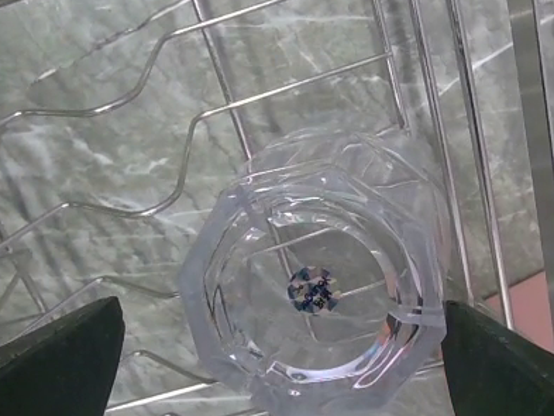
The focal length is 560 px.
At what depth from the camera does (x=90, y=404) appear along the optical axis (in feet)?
0.42

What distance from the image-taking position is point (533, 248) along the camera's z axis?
263 mm

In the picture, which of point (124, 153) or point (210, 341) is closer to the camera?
point (210, 341)

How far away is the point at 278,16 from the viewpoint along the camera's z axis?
232 millimetres

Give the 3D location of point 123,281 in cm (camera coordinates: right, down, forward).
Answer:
(-7.4, 3.6, 26.9)

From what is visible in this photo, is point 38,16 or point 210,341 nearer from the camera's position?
point 210,341

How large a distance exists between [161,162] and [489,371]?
18.0cm

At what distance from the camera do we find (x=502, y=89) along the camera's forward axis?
240 millimetres

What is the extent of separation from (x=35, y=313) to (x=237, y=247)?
18.1 cm

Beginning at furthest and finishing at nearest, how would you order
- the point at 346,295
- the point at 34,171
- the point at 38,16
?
the point at 34,171 > the point at 38,16 > the point at 346,295

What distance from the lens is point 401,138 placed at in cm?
24.7

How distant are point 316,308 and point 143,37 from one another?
14.8 centimetres

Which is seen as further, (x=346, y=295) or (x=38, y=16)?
(x=38, y=16)

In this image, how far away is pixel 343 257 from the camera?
0.14 meters

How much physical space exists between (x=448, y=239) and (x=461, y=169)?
0.111 feet

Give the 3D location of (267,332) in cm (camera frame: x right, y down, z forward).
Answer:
(-0.3, 3.3, 14.5)

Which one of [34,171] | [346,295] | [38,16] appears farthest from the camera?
[34,171]

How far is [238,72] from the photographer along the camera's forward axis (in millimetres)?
239

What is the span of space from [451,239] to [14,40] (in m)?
0.21

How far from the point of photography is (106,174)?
0.25m

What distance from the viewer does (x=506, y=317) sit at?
0.814 feet

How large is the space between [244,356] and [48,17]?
0.17 meters

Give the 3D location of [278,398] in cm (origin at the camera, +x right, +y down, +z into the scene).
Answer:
(0.0, 5.1, 14.7)
